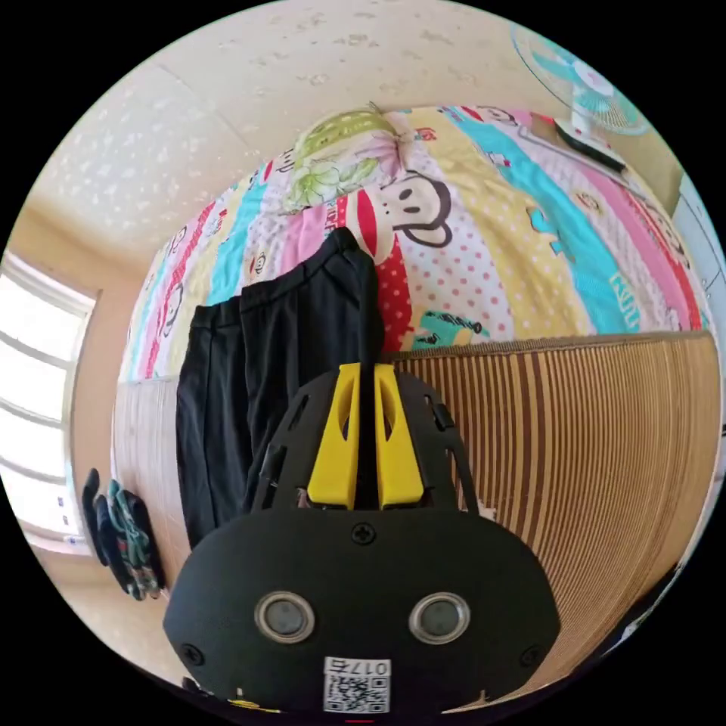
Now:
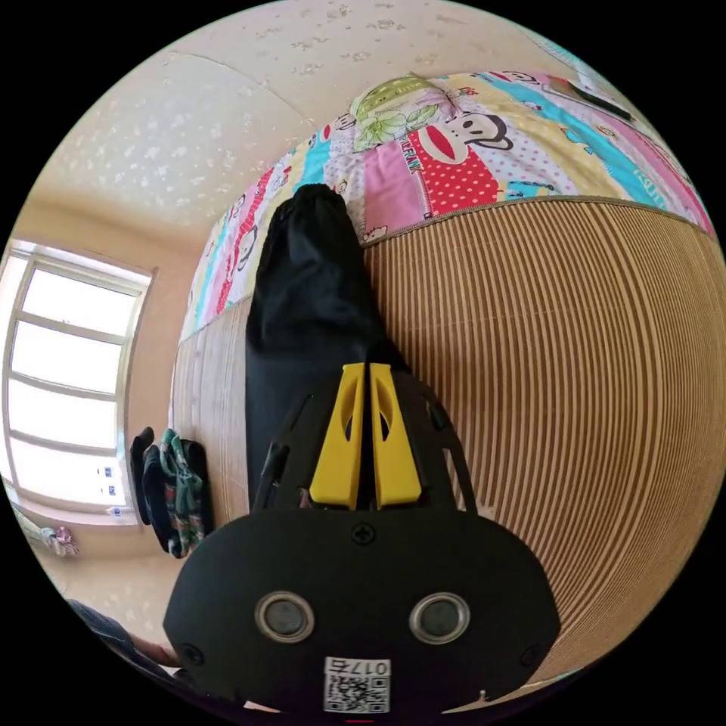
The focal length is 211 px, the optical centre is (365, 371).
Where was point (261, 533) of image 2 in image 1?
on the gripper
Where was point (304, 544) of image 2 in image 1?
on the gripper
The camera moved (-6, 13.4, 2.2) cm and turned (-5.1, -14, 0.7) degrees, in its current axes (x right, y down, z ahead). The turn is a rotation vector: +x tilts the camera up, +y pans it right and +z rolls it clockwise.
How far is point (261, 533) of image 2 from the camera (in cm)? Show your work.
Match in image 1: it moves with the camera, so can't triangulate
Depth ≈ 4.2 cm
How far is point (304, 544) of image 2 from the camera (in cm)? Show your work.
Match in image 1: it moves with the camera, so can't triangulate
Depth ≈ 4.1 cm
